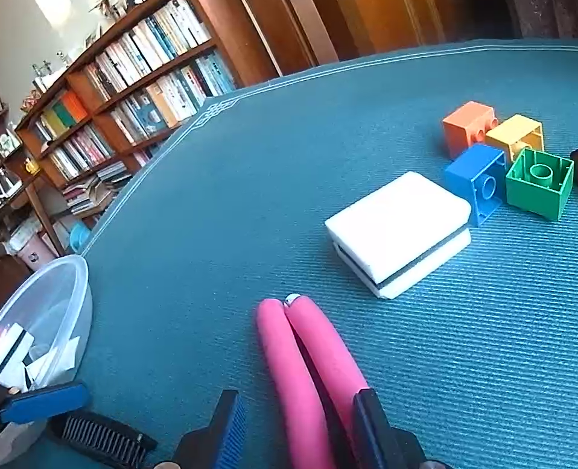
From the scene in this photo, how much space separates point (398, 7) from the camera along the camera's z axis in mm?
528

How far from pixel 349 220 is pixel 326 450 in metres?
0.106

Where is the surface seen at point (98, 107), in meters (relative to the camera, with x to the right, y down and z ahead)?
(-0.851, -0.615, 1.460)

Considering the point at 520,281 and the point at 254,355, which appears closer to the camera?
the point at 520,281

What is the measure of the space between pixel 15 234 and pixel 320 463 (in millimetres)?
3250

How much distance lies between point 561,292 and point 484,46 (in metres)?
0.372

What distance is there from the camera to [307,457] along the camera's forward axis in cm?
10.7

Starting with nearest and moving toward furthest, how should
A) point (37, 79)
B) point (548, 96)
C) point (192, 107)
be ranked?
point (548, 96), point (192, 107), point (37, 79)

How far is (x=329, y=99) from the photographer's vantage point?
38.8 centimetres

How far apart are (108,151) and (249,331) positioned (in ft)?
6.003

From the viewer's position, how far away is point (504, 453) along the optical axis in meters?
0.093

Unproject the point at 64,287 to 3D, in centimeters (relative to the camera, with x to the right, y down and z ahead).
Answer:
(-22.5, 4.3, 31.9)

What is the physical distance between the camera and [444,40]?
2.026ft

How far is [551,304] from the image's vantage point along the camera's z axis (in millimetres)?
125

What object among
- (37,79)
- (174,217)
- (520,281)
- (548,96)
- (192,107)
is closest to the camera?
(520,281)

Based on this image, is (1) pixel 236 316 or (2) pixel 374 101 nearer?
(1) pixel 236 316

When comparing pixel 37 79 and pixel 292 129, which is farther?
pixel 37 79

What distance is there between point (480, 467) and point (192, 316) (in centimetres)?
17.8

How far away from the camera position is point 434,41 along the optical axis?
0.603 metres

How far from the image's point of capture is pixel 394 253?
0.501 ft

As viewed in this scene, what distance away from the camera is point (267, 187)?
0.294m

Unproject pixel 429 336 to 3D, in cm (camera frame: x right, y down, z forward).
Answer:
(5.9, 4.1, 14.2)

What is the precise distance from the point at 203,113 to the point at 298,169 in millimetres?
366
